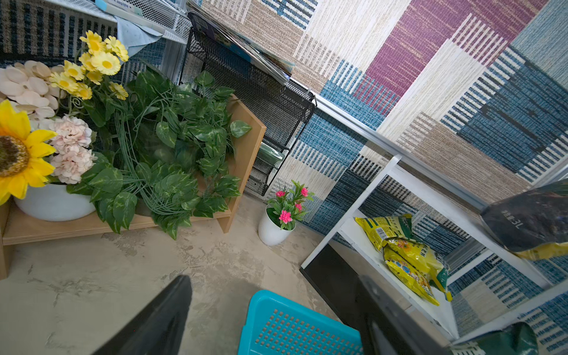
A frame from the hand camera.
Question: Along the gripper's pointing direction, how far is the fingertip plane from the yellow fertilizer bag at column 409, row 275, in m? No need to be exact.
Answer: ~0.22 m

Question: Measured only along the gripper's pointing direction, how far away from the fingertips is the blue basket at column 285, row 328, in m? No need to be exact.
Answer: ~0.13 m

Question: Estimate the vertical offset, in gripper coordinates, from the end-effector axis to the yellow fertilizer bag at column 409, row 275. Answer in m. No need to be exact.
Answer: 0.28 m down

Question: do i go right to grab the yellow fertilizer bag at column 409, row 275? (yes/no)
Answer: Yes

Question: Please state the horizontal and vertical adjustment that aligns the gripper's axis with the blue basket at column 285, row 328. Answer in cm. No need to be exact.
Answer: 2 cm right; 29 cm down

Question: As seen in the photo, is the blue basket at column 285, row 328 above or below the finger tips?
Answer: Below

